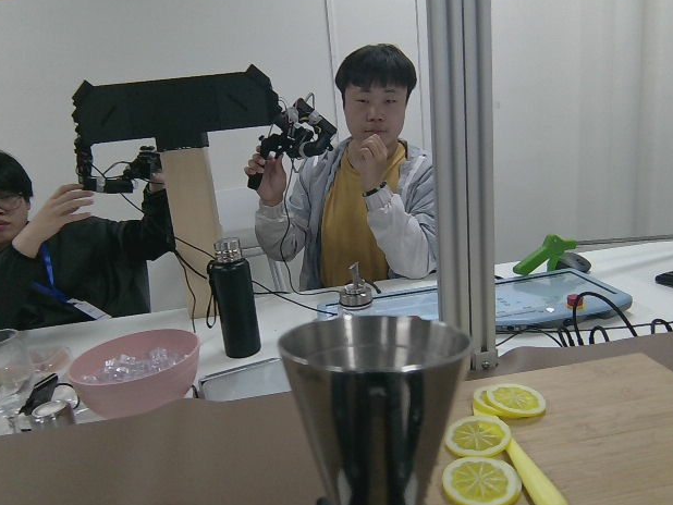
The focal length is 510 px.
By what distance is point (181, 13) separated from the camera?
2246mm

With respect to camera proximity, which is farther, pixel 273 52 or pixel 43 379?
pixel 273 52

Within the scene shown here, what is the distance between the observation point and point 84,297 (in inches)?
53.21

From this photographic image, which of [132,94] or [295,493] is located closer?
[295,493]

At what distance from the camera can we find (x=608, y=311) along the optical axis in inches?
37.91

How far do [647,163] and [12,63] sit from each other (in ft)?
9.362

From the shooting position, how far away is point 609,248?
1.407 meters

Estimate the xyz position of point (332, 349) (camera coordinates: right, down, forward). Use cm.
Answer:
(-0.1, 2.7, 13.8)

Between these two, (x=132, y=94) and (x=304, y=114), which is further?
(x=304, y=114)

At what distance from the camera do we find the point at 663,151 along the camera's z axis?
2.207 metres

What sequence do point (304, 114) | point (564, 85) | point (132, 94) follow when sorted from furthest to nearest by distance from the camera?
point (564, 85) → point (304, 114) → point (132, 94)

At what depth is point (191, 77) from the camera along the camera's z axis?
1.082 metres

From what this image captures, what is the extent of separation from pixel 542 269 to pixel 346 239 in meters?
0.506

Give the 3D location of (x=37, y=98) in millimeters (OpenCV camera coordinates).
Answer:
(-1324, -683, 2234)

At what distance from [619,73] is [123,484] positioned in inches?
99.74

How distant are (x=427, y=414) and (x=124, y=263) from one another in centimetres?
147.9

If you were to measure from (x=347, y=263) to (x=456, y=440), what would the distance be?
3.177 ft

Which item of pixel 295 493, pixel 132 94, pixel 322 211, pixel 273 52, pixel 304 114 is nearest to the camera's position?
pixel 295 493

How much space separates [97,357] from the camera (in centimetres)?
83.0

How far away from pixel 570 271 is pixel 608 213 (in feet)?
5.467

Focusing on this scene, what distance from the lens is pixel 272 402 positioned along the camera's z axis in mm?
601

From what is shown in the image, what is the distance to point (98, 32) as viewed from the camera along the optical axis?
2209 mm

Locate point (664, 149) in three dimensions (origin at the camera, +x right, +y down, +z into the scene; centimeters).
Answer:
(142.7, -44.8, 219.9)
